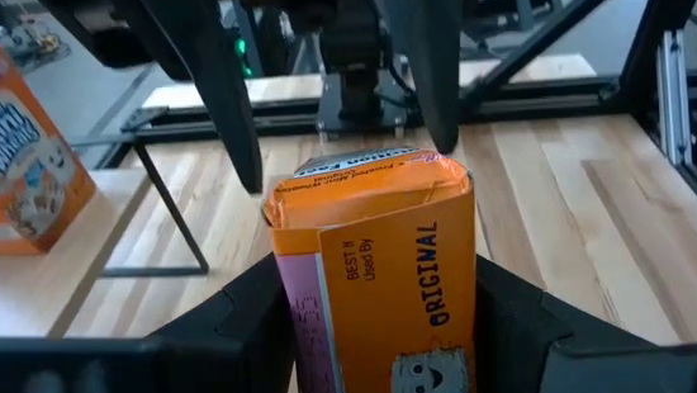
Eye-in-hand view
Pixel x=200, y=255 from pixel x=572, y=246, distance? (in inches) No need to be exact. 15 in
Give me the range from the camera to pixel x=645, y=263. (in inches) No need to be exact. 15 in
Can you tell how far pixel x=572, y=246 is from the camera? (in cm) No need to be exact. 42 cm
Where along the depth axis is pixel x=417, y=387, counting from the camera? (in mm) 76 mm
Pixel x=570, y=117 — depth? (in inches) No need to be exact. 22 in
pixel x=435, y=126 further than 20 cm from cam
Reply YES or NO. NO
